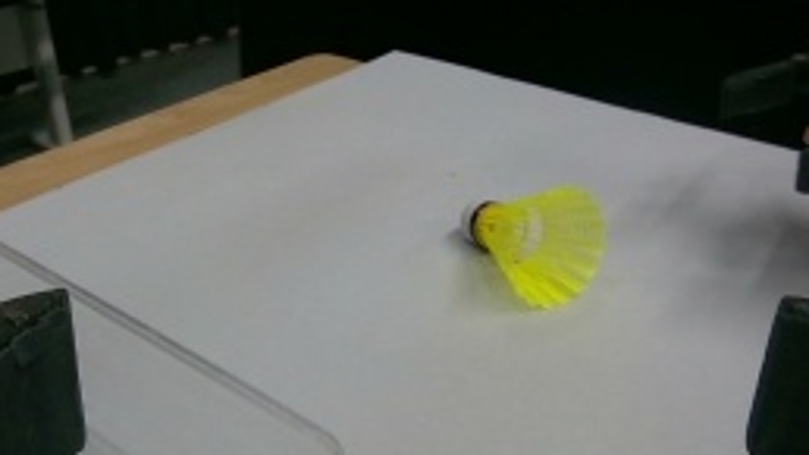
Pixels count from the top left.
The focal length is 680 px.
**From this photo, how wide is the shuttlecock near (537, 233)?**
2.4 in

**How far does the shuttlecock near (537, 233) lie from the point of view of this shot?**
14.8 in

